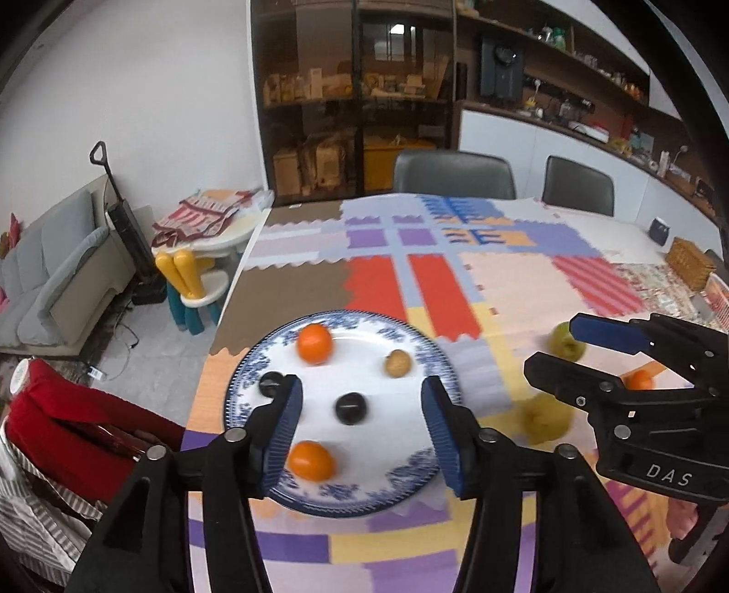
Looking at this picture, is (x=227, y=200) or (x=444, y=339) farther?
(x=227, y=200)

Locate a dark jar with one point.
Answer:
(659,229)

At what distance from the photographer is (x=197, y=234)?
1.052 m

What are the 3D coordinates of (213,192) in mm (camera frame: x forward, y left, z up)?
(1331, 834, 590)

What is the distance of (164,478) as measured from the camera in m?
0.050

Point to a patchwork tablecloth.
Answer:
(456, 292)

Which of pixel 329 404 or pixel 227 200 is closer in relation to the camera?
pixel 329 404

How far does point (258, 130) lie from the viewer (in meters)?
0.987

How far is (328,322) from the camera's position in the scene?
31.5cm

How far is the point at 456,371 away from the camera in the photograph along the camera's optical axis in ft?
0.892

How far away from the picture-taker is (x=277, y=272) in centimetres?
41.1

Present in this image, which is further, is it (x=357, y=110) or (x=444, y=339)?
(x=357, y=110)

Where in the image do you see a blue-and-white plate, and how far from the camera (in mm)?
[410, 484], 175 mm

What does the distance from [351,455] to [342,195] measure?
1.244m

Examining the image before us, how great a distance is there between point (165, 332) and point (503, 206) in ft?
5.455

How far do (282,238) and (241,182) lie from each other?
3.952ft

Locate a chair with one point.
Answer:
(67, 420)

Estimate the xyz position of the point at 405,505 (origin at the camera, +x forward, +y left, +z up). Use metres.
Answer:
(0.173, -0.033, -0.162)

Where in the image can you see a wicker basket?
[690, 262]

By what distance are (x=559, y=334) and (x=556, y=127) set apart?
1290mm

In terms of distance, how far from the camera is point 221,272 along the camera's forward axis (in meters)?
1.236

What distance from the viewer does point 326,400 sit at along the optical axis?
24.6 centimetres
